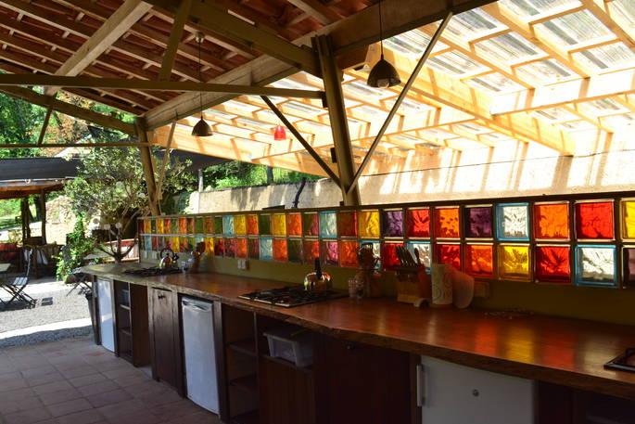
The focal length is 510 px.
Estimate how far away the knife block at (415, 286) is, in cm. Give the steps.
Edge pixels: (417, 265), (417, 306)
True span ≈ 23.6 cm
Span in pixels = 306 − 265 = 41 px
Distance = focal length × true span / span in pixels = 510 × 23.6 / 41 = 293.6 cm
